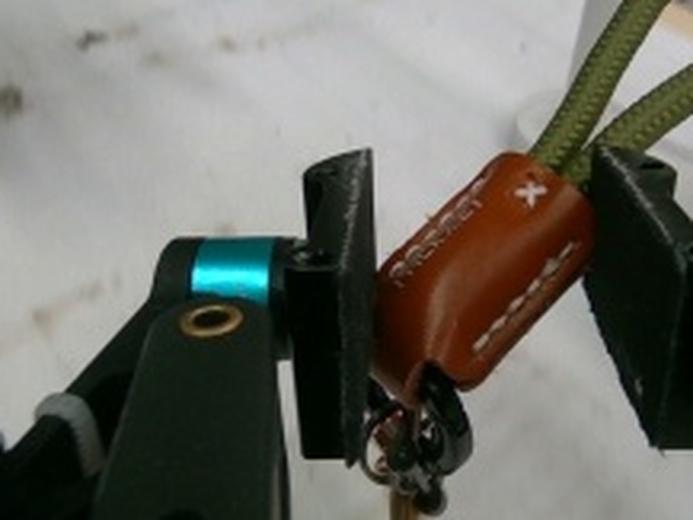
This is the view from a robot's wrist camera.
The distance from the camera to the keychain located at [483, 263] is 10.0 cm.
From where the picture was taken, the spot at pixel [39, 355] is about 23.5 cm away.
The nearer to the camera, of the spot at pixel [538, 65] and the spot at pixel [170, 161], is the spot at pixel [170, 161].
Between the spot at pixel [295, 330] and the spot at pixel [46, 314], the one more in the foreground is the spot at pixel [295, 330].
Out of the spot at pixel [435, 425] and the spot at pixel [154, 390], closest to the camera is the spot at pixel [154, 390].
